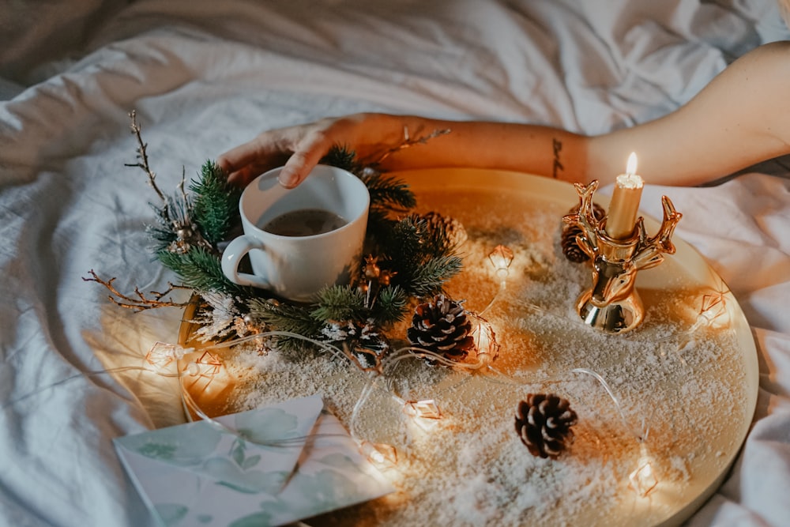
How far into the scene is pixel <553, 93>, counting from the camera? About 40.1 in.
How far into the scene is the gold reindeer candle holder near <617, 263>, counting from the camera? About 29.1 in.
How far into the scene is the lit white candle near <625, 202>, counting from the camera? About 28.1 in.
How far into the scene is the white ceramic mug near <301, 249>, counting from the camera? About 28.0 in.
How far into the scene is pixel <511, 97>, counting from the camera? About 40.1 in.
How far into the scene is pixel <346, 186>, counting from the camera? About 30.4 in.
